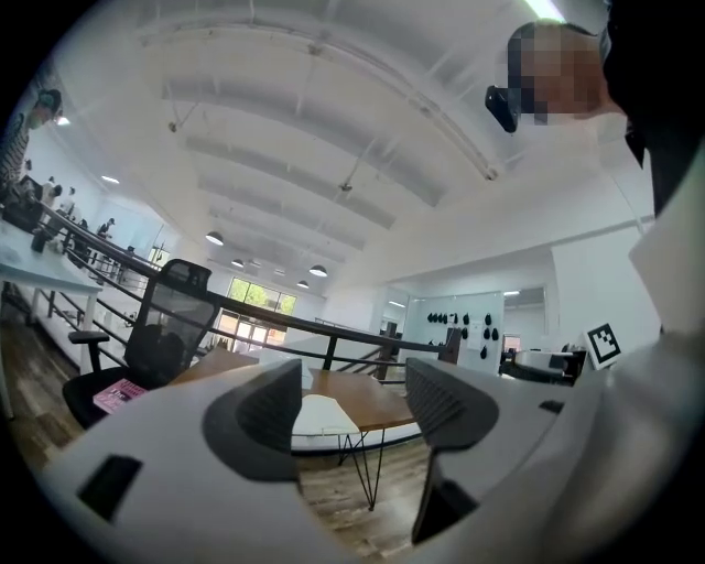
[request] Distance of the notebook seen at 318,416 from the lens? Answer in m. Number only.
[reply] 0.44
[request] How far back from the lens is pixel 470,241? Answer in m. Number only.
[reply] 2.05
[request] camera to pixel 492,183 distance pls
Answer in m. Number only.
[reply] 1.86
[request] how far pixel 300,139 from pixel 492,183
Answer in m. Number only.
[reply] 3.20
[request] If I drew a straight line from pixel 373,203 to the notebook seen at 318,416, how long would it be? Answer in m. Number only.
[reply] 3.92
